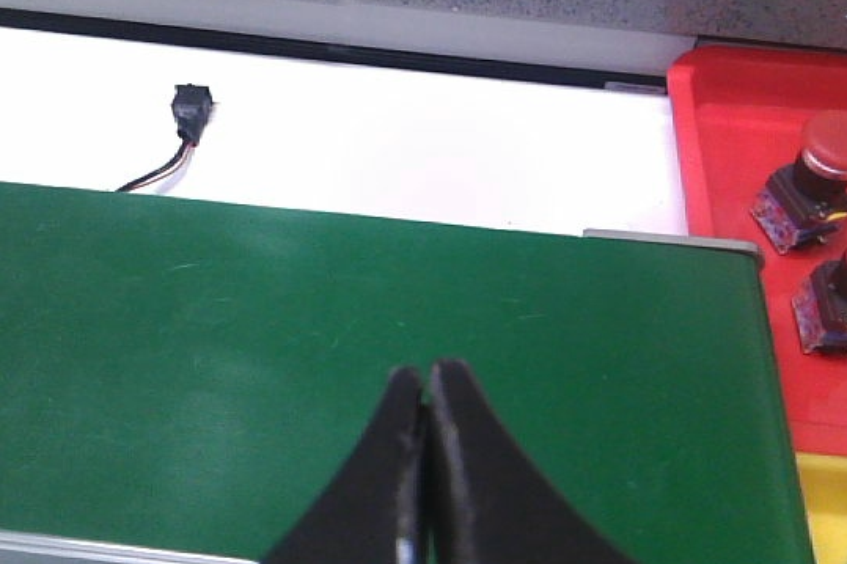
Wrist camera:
Measured sideways from the fingers, the position of the red plastic tray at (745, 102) is 19.5 cm right.
The gripper's remaining advance to be level with the red plastic tray is 37.8 cm.
